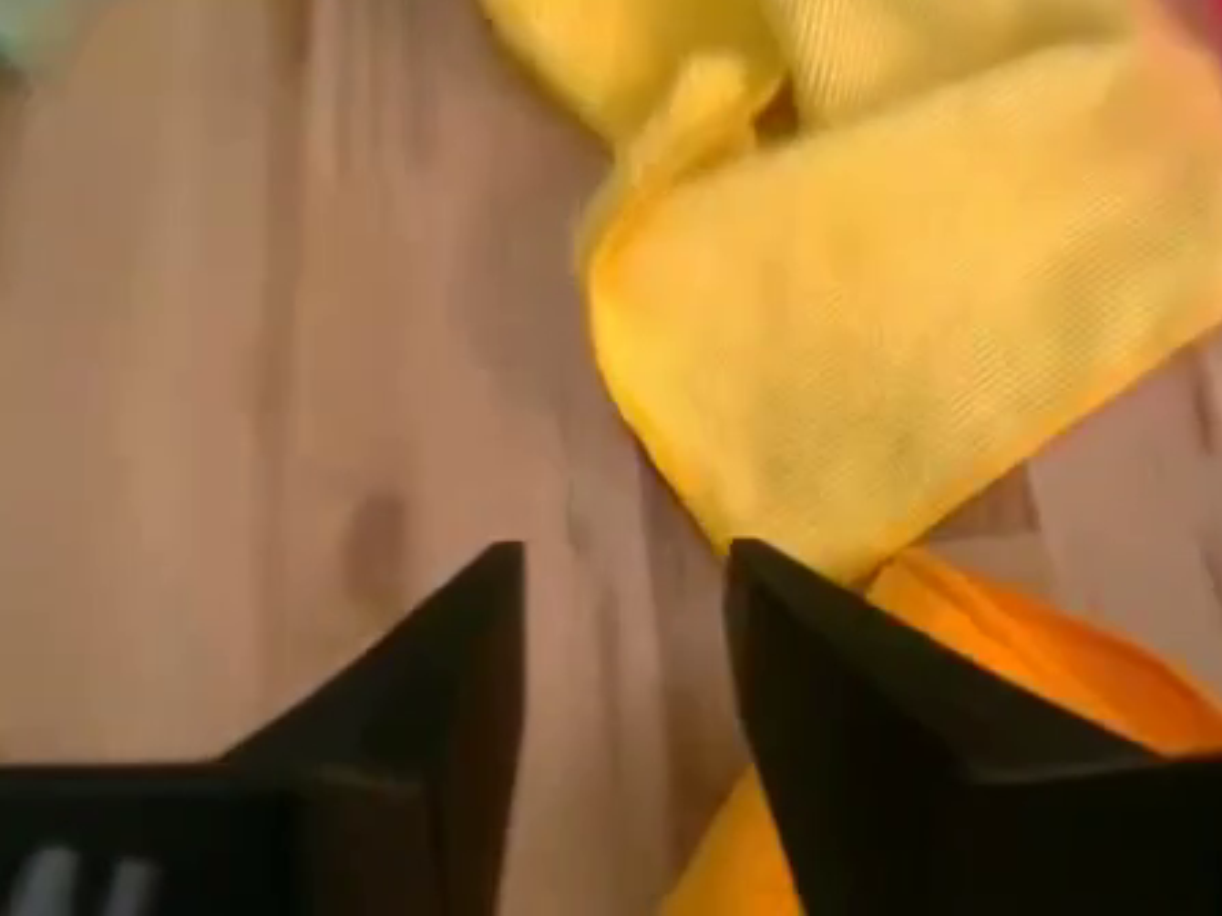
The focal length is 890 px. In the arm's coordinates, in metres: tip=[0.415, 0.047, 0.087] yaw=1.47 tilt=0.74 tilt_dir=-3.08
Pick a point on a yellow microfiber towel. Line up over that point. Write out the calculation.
Yellow microfiber towel: pixel (1097, 674)
Where the gripper would land: (668, 663)
Offset right in the picture ≈ 0.083 m
Offset up in the picture ≈ -0.005 m
Picture right, in the arm's axes = (cos(yaw), sin(yaw)) = (cos(1.47), sin(1.47)) = (0.101, 0.995)
Picture up, in the arm's axes = (-sin(yaw), cos(yaw)) = (-0.995, 0.101)
Move = offset right * picture right + offset up * picture up = 0.083 * (0.101, 0.995) + (-0.005) * (-0.995, 0.101) = (0.013, 0.082) m
Target = tip + move = (0.415, 0.047) + (0.013, 0.082) = (0.428, 0.129) m
Distance to move = sqrt(0.013^2 + 0.082^2) = 0.083 m
Already lined up (within 0.02 m)? 0.083 >= 0.02, so no
